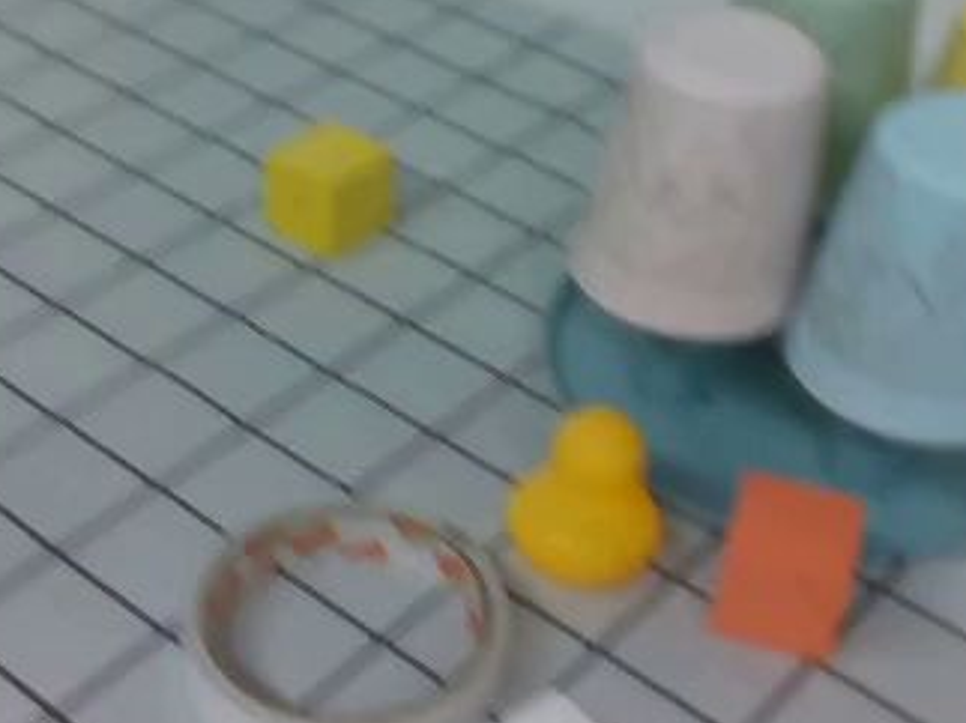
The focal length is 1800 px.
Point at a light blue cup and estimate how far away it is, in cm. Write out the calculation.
Location: (925, 330)
Edge pixels: (911, 444), (954, 94)
Size in pixels = sqrt((954 - 911)^2 + (444 - 94)^2) = 353 px
Actual size: about 9.7 cm
Depth = focal length * actual size / size in pixels = 1800 * 9.7 / 353 = 49.5 cm
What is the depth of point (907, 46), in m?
0.560
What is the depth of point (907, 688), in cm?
49.9
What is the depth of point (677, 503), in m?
0.551
